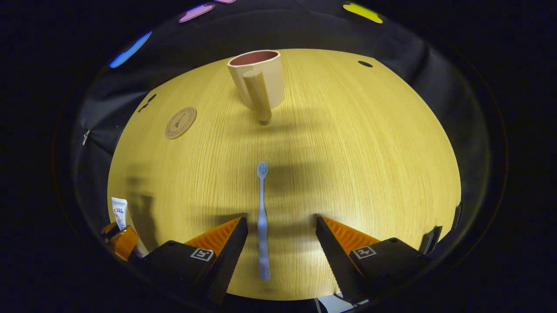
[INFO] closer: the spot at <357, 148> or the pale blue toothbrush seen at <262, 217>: pale blue toothbrush seen at <262, 217>
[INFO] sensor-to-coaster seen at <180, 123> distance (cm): 23.1
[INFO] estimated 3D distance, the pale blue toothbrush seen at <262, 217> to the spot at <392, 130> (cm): 26.3
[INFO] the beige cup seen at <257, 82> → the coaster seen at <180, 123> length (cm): 21.1
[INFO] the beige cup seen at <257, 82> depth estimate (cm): 12.5
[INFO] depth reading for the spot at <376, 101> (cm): 21.1
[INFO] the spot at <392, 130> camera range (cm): 18.2
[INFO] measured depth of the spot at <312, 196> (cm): 15.8
